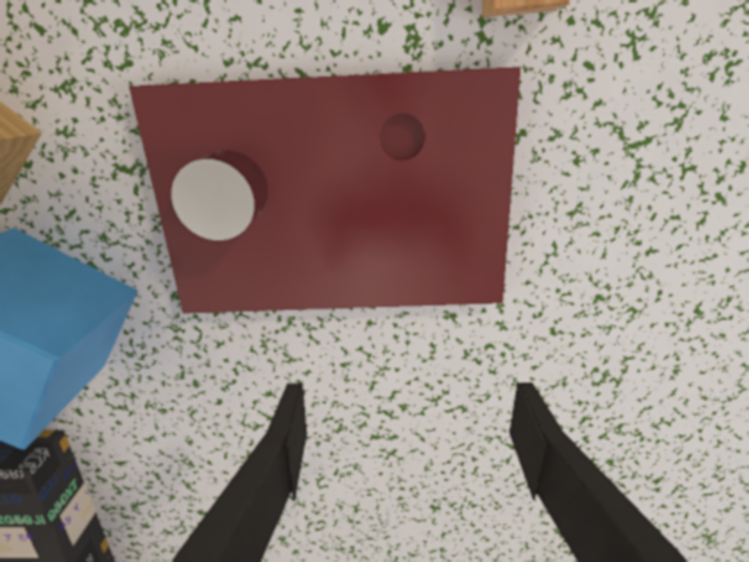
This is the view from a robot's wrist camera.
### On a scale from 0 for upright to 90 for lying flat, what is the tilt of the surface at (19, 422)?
90°.

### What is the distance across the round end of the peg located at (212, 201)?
0.03 m.

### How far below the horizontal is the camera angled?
66°.

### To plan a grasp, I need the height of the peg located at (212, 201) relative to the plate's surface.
0.02 m.

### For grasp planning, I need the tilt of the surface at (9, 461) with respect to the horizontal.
90°.

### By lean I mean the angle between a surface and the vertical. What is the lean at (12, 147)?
0°.

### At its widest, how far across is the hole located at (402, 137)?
0.02 m.

